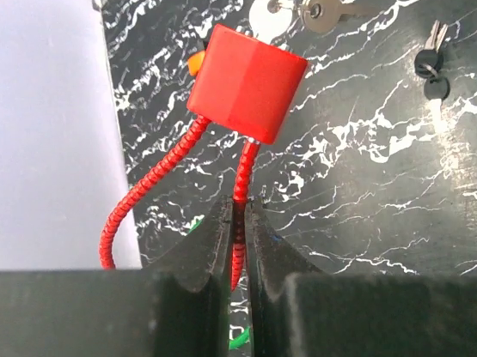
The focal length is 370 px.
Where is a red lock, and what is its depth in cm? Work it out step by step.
Location: (252, 73)
Edges: (202, 67), (289, 102)
Size in pixels = sqrt((289 - 202)^2 + (102 - 67)^2) = 94 px
True size: about 3.2 cm
Distance = focal length * true size / size in pixels = 370 * 3.2 / 94 = 12.6 cm
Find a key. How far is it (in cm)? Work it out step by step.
Location: (429, 57)
Edges: (420, 75), (447, 28)
Size in pixels = sqrt((447 - 420)^2 + (75 - 28)^2) = 54 px
True size: about 5.4 cm
Distance = focal length * true size / size in pixels = 370 * 5.4 / 54 = 37.0 cm
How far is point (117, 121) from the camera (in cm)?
77.5
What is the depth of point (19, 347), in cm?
3.0
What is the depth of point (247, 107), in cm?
12.3
